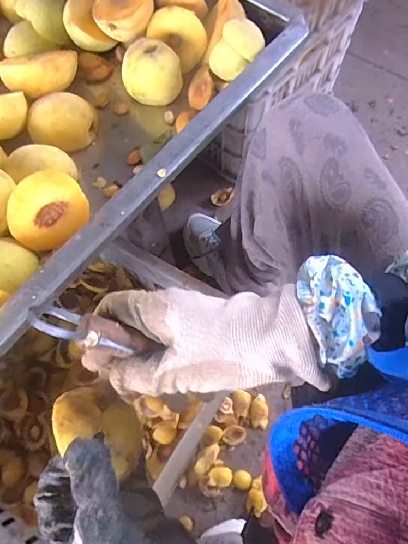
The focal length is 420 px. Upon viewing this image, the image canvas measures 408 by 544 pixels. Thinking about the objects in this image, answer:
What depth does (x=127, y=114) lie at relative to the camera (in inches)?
18.01

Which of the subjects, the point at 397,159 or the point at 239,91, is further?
the point at 397,159

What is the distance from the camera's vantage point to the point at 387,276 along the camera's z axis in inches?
11.09

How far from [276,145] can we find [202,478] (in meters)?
0.538

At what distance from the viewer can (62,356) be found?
0.569m

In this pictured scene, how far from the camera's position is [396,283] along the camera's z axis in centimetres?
27.1

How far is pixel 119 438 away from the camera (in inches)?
11.20

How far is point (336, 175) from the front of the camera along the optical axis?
345mm

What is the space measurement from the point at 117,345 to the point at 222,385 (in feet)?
0.230

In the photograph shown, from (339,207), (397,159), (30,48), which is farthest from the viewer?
(397,159)

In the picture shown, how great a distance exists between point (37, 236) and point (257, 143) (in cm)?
21.8

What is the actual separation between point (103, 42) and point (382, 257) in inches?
14.45

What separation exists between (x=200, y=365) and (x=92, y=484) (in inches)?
3.67

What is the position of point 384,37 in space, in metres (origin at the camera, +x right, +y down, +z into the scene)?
(0.447, -0.579, 1.018)

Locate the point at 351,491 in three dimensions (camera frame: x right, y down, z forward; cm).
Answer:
(8.0, 11.9, 22.8)

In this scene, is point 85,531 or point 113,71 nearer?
point 85,531

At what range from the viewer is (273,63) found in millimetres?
401

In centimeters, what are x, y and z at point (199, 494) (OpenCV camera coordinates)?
(-0.7, 35.5, 67.7)

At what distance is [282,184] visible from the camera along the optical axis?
377mm

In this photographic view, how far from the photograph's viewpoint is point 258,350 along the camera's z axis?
260 mm

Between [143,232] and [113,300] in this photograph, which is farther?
[143,232]

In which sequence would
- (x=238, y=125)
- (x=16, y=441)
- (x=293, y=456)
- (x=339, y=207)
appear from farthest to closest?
(x=238, y=125) → (x=16, y=441) → (x=339, y=207) → (x=293, y=456)

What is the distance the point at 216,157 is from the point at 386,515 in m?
0.750
